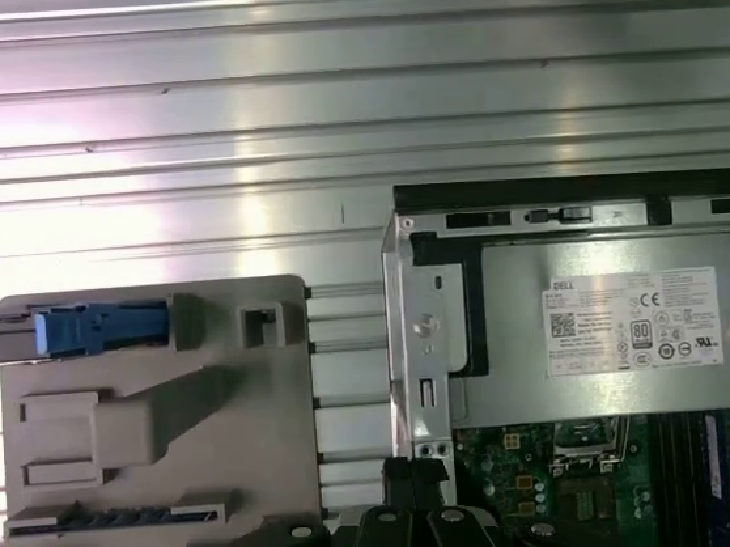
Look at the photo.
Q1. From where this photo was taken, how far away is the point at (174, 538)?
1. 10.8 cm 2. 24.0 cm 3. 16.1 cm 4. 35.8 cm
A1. 4. 35.8 cm

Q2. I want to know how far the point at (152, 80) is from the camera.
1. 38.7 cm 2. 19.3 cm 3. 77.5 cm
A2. 1. 38.7 cm

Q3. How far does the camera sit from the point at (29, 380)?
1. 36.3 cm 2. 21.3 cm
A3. 1. 36.3 cm

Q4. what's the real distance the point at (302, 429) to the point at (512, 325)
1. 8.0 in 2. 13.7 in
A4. 1. 8.0 in

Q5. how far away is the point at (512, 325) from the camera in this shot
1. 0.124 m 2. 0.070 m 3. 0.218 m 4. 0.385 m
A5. 3. 0.218 m

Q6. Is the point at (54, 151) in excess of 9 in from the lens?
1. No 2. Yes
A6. 2. Yes

